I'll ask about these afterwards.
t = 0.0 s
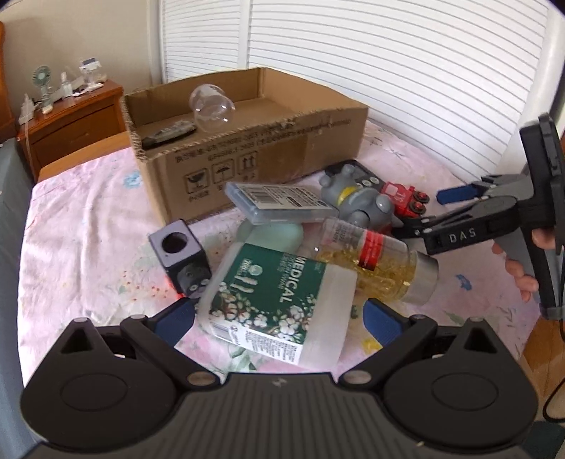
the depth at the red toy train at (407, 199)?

Around 9.5 inches.

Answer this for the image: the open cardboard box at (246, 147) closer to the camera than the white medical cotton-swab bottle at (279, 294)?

nope

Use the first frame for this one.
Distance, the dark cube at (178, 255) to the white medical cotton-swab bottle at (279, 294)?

That's roughly 2.5 inches.

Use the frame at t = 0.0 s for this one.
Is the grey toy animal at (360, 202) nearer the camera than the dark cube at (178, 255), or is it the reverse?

The nearer one is the dark cube.

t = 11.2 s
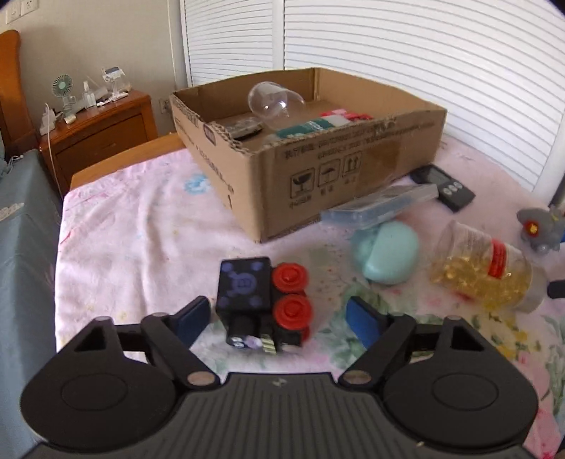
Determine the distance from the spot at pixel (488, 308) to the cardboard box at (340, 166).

Just about 6.3 inches.

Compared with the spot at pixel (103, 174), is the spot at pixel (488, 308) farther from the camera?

nope

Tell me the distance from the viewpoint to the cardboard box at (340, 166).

I'd say 7.5 inches.

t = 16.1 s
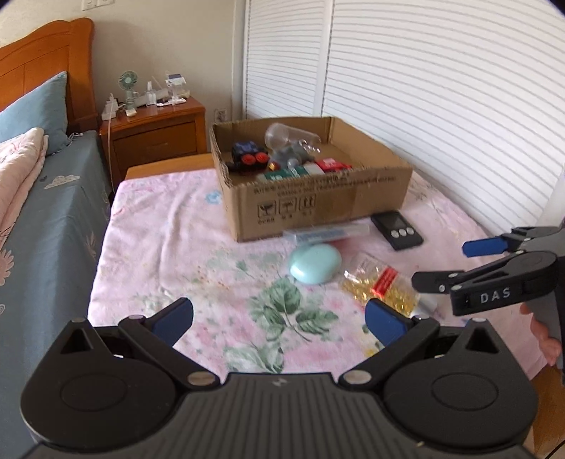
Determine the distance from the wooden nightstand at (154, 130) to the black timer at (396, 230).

Approximately 41.1 inches.

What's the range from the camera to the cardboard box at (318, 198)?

12.0 inches or so.

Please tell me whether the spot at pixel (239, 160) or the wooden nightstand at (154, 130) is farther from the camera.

The more distant is the wooden nightstand at (154, 130).

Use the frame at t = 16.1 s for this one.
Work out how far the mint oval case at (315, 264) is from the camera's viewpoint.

10.4 inches, roughly.

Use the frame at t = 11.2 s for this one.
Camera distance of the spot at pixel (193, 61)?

Approximately 43.3 inches.

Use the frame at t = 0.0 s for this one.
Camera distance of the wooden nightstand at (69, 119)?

Somewhere near 27.2 inches.

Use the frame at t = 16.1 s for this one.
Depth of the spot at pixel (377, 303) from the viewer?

The depth is 4.9 inches.

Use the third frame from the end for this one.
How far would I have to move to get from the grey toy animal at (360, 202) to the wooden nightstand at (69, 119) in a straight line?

Best guess: 42.1 inches.

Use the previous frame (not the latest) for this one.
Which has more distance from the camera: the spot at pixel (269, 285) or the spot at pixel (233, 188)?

the spot at pixel (233, 188)

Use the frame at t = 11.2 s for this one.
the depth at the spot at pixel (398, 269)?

Approximately 6.3 inches.

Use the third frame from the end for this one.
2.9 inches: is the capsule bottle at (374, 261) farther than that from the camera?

yep

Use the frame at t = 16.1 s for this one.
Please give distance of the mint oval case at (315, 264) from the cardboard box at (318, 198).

Roughly 3.3 inches.

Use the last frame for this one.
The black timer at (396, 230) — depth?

Roughly 13.1 inches from the viewpoint.

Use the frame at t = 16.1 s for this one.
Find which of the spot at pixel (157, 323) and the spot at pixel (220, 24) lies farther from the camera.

I think the spot at pixel (220, 24).

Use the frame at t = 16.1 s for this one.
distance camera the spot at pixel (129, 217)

It's 13.2 inches away.

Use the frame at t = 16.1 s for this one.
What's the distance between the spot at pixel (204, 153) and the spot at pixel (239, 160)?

That's roughly 35.4 inches.

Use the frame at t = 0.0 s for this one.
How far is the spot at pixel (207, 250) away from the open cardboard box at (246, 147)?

Around 3.6 inches.

